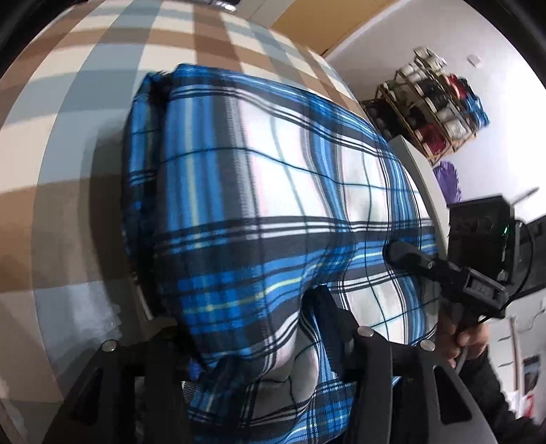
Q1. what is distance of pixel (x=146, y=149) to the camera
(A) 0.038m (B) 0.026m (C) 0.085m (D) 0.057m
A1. (C)

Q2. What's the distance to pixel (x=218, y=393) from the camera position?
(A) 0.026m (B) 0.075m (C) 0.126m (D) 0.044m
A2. (B)

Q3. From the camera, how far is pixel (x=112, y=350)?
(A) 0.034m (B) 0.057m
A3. (B)

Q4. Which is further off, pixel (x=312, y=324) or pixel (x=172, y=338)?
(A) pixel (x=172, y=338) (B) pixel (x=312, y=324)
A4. (B)

